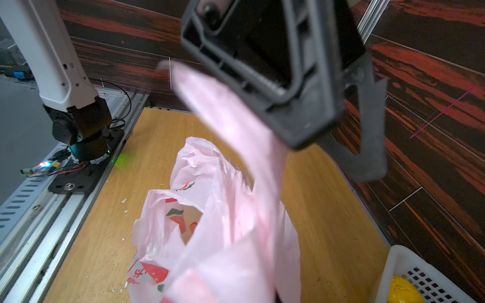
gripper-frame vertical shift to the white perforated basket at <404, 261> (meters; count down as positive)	+0.244
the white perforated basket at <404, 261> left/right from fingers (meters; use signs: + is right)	+0.308
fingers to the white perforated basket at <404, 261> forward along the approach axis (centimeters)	13.7
